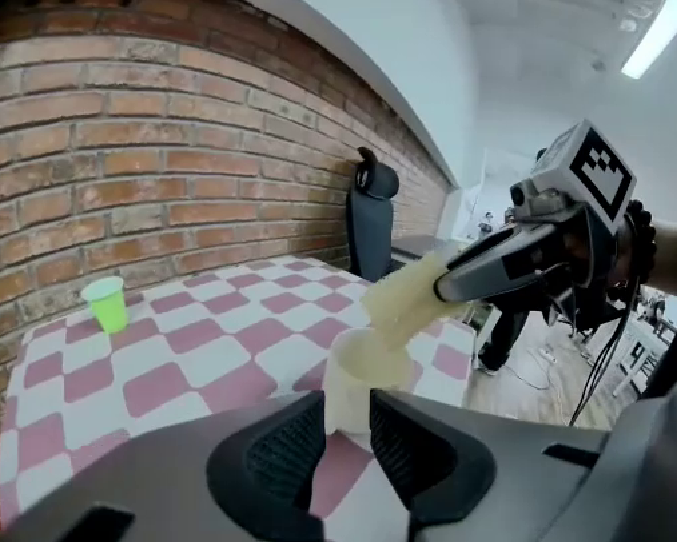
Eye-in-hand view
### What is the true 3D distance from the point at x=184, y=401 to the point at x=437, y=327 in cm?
47.5 centimeters

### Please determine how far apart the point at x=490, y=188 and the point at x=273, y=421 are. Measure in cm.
349.0 centimeters

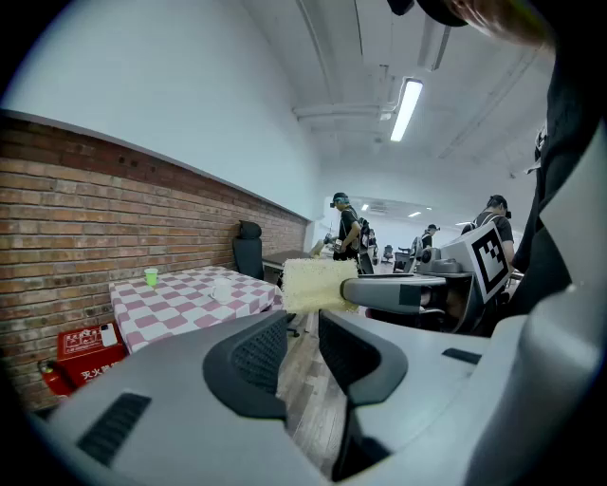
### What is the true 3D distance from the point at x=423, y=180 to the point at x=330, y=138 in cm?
239.1 centimeters

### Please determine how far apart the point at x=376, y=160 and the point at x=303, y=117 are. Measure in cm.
206.2 centimeters

